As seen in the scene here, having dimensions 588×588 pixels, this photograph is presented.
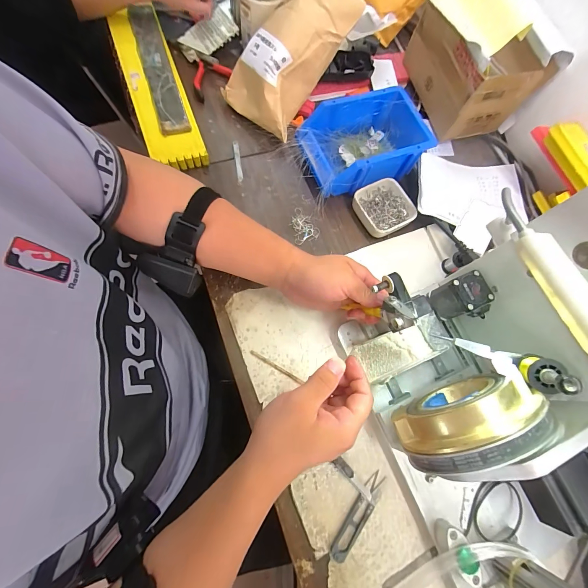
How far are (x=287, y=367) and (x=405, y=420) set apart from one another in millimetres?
177

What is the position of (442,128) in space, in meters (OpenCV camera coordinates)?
(0.263, -0.292, 0.529)

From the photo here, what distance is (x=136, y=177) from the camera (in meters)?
0.33

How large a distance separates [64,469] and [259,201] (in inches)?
15.31

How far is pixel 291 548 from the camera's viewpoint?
34.3 cm

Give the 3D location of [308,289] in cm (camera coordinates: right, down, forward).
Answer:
(1.6, -0.5, 34.6)

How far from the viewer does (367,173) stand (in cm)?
44.0

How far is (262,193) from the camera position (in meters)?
0.48

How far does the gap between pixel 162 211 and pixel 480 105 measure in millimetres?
507

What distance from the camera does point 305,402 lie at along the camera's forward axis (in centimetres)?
26.8

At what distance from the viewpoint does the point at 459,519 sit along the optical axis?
1.147 feet

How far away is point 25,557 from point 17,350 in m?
0.13

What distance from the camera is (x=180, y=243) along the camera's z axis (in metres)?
0.35

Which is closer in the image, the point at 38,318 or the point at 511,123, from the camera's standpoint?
the point at 38,318

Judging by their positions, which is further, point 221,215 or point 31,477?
point 221,215

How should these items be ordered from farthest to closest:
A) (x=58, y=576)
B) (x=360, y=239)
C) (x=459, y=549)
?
1. (x=360, y=239)
2. (x=459, y=549)
3. (x=58, y=576)

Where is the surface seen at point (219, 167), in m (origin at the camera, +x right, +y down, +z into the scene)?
(-0.117, -0.201, 0.487)

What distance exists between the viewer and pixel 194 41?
21.59 inches

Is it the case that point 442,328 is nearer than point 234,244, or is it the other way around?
point 234,244

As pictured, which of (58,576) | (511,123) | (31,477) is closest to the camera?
(31,477)

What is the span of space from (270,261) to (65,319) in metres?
0.20

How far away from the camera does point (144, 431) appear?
30.4 centimetres

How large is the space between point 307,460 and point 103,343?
0.22m
